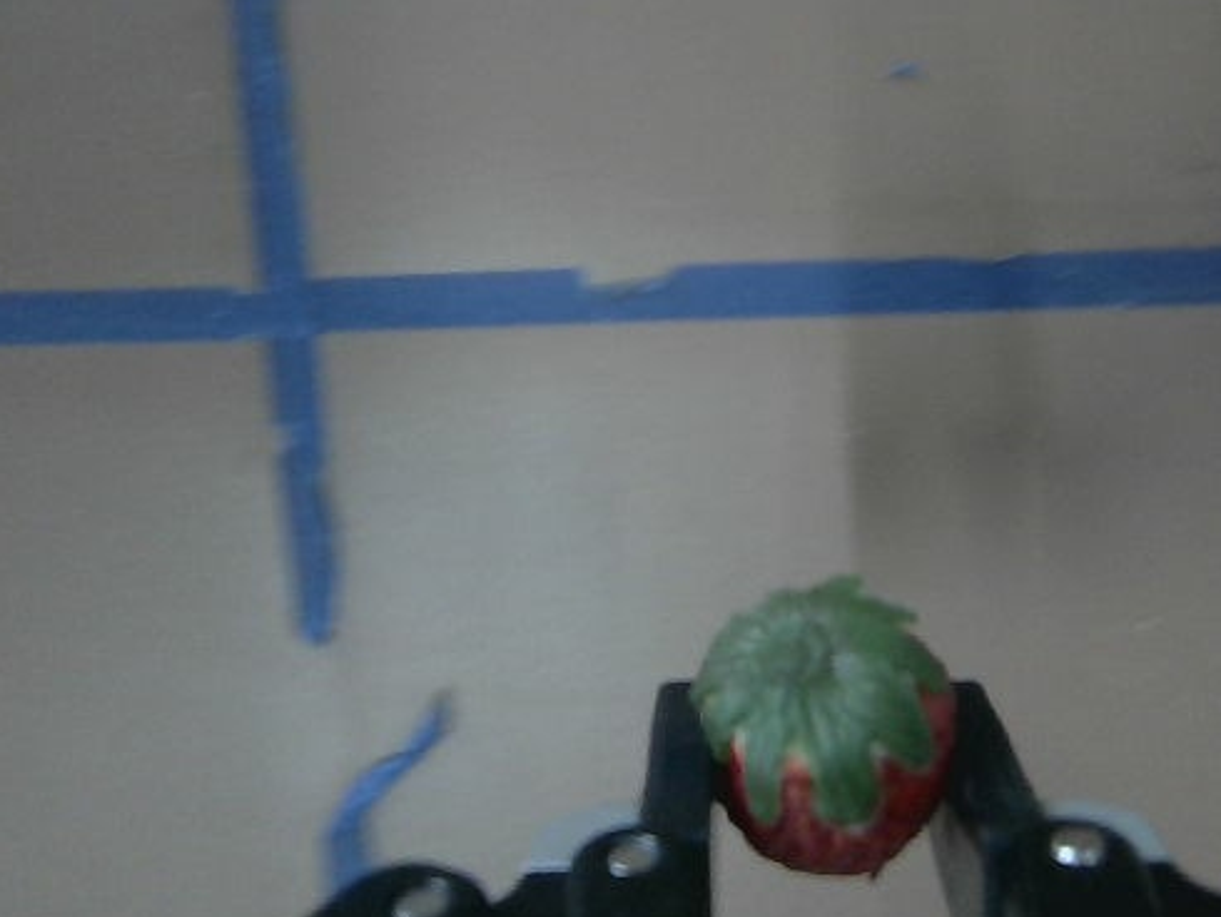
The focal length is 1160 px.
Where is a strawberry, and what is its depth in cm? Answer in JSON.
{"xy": [826, 726], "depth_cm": 12.5}
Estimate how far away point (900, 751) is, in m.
0.125
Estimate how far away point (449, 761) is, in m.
0.217
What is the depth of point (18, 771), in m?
0.224
